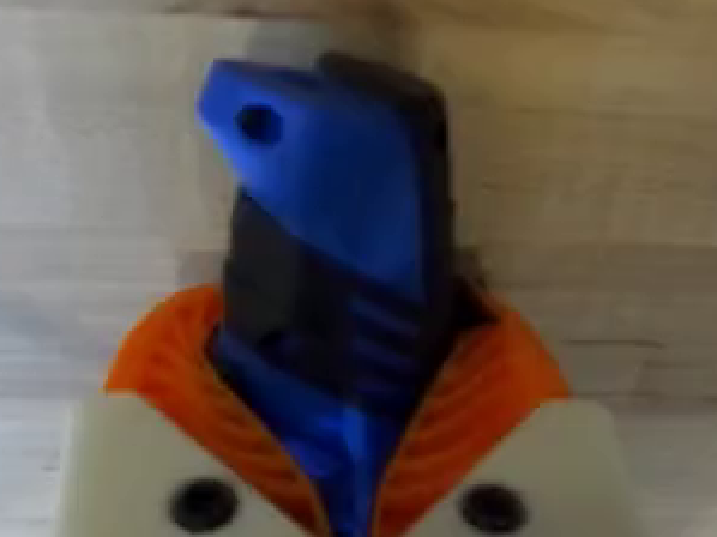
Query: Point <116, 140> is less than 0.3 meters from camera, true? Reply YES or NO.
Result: YES
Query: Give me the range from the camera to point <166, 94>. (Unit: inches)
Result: Roughly 7 inches
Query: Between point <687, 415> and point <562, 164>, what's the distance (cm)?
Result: Roughly 8 centimeters
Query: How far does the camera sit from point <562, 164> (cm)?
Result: Roughly 20 centimeters
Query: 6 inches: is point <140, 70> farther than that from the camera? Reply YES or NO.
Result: YES
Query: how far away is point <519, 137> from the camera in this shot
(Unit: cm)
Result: Roughly 19 centimeters
